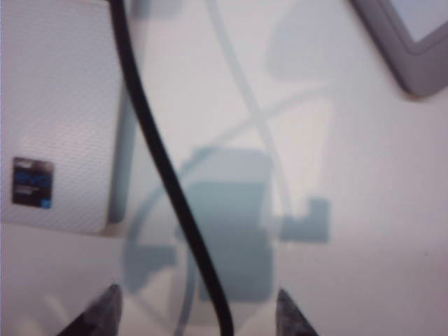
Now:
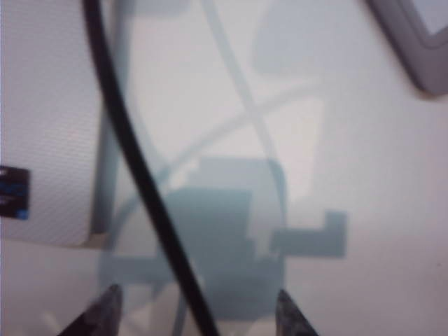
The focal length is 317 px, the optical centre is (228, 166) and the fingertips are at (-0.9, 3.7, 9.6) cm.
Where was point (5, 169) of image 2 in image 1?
[30, 162]
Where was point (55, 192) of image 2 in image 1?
[76, 183]
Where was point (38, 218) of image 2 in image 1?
[60, 207]
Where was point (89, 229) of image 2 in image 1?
[106, 218]
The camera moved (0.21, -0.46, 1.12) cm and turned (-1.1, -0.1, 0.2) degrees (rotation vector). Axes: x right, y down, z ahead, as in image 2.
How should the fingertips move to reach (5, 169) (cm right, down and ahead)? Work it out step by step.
Match in image 1: (30, 162)
Lens distortion: small
Corrected for the turn = (30, 162) rotated by (1.1, 0.1, -0.2) degrees = (31, 157)
Shift in x = 31 - 5 = 26 px
Pixels from centre = 31 - 228 = -197 px
Depth = (focal length × move right - pixels from centre × move ahead) / shift = (317 × 0.21 - (-197) × 1.12) / 26 = (66.57 - (-220.64)) / 26 = 287.21 / 26 = 11.0 cm
Right of the camera = (x - centre x) × depth / focal length = (5 - 228) × 11.0 / 317 = -7.7 cm
Down from the camera = (y - centre y) × depth / focal length = (169 - 166) × 11.0 / 317 = 0.1 cm
From the fingertips = (right, down, depth) - fingertips = (-7.7, 0.1, 11.0) - (-0.9, 3.7, 9.6) = (-6.8, -3.6, 1.4) cm
Would the fingertips close on that exact spot? no
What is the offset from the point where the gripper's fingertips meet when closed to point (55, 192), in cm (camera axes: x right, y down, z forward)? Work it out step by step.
Match in image 1: (76, 183)
Lens distortion: small
Corrected for the turn = (76, 183) rotated by (1.1, 0.1, -0.2) degrees = (77, 177)
Shift in x = 77 - 55 = 22 px
Pixels from centre = 77 - 228 = -151 px
Depth = (focal length × move right - pixels from centre × move ahead) / shift = (317 × 0.21 - (-151) × 1.12) / 22 = (66.57 - (-169.12)) / 22 = 235.69 / 22 = 10.7 cm
Right of the camera = (x - centre x) × depth / focal length = (55 - 228) × 10.7 / 317 = -5.8 cm
Down from the camera = (y - centre y) × depth / focal length = (192 - 166) × 10.7 / 317 = 0.9 cm
From the fingertips = (right, down, depth) - fingertips = (-5.8, 0.9, 10.7) - (-0.9, 3.7, 9.6) = (-4.9, -2.8, 1.1) cm
Would the fingertips close on that exact spot? no
